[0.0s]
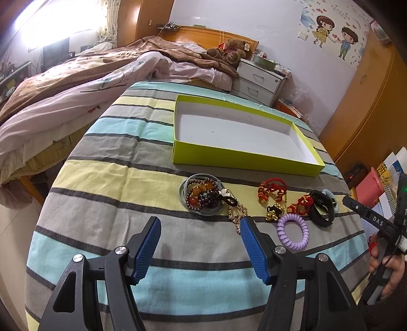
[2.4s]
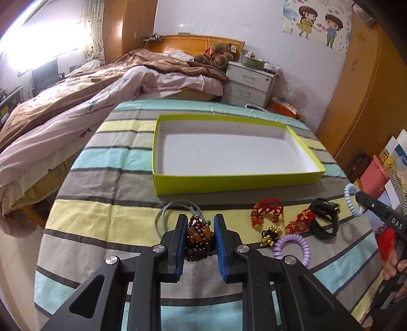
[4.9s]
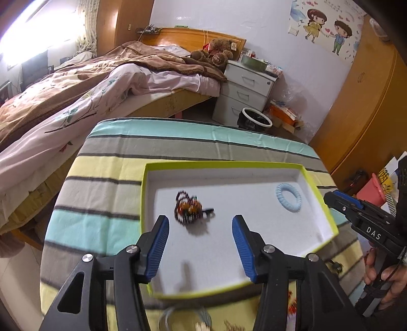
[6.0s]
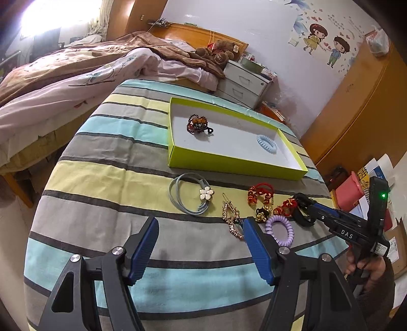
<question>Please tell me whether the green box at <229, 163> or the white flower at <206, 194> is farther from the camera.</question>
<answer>The green box</answer>
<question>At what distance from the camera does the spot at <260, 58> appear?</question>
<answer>48.2 in</answer>
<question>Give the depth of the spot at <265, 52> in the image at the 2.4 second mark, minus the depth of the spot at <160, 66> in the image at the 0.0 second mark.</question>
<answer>19.8 in</answer>
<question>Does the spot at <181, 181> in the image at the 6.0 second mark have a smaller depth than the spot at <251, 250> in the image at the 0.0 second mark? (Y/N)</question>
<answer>N</answer>
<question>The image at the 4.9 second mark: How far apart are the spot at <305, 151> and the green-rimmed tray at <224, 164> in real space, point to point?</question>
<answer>11.8 in</answer>
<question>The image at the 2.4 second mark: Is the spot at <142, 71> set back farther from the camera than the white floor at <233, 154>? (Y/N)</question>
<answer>Y</answer>
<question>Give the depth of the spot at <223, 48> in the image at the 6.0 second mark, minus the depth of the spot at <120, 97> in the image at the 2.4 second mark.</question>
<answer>23.7 in</answer>
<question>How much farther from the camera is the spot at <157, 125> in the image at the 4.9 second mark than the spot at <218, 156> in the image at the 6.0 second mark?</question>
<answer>3.6 in</answer>
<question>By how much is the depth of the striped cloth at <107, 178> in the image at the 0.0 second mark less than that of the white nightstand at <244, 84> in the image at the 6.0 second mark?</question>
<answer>38.0 in</answer>
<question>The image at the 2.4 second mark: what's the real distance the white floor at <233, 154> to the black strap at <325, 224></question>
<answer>7.6 in</answer>
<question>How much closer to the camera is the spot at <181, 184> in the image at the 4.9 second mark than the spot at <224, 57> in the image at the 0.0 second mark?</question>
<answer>35.3 in</answer>
